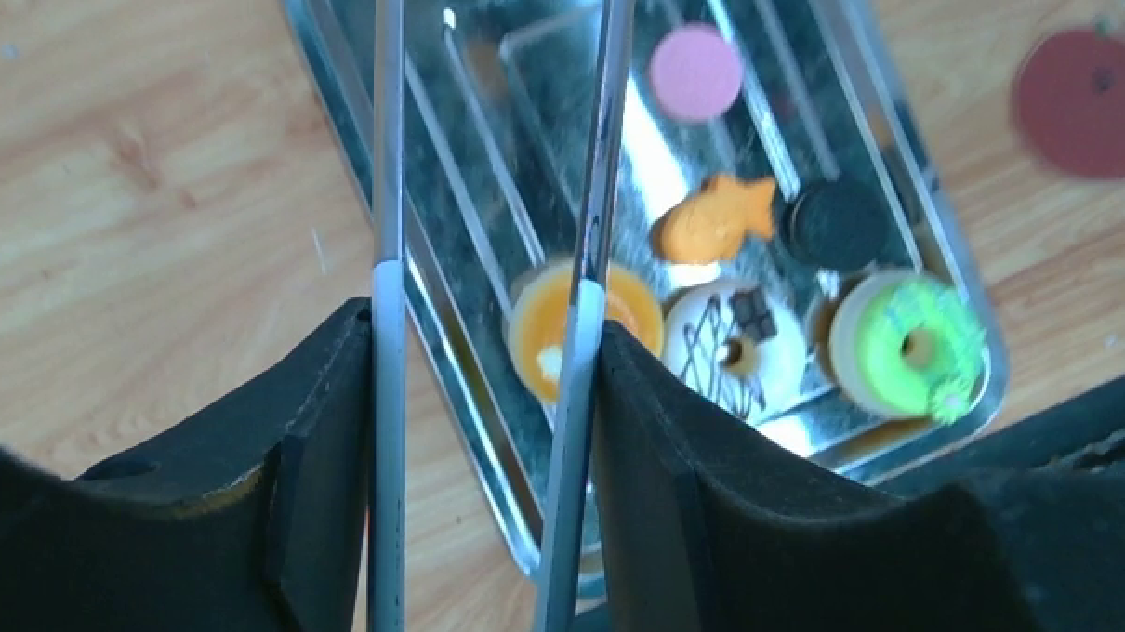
> Grasp planning: width of the green donut seen at (919, 333), in cm?
6.1cm
> From this vantage point, how far off is the green donut seen at (919, 333), in cm?
37.4cm
